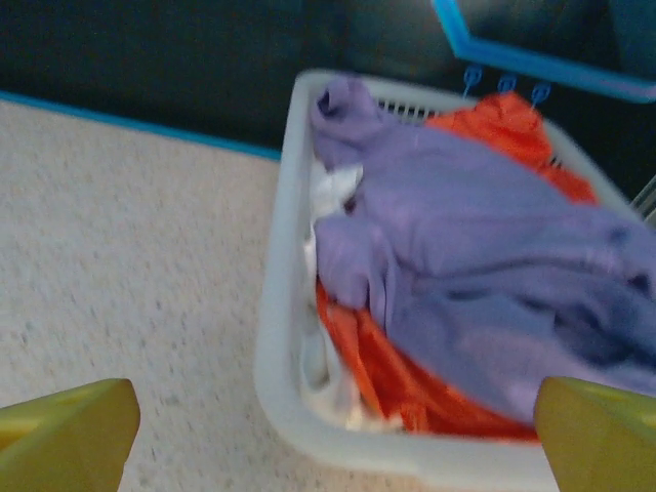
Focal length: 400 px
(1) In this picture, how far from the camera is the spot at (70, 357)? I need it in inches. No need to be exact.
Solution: 10 in
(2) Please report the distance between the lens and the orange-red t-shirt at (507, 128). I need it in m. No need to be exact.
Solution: 0.36 m
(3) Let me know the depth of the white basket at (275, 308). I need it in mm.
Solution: 177 mm
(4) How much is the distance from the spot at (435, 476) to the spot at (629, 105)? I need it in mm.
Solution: 445 mm
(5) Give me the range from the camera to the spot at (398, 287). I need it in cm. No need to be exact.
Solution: 23 cm
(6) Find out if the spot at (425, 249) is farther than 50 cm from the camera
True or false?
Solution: False
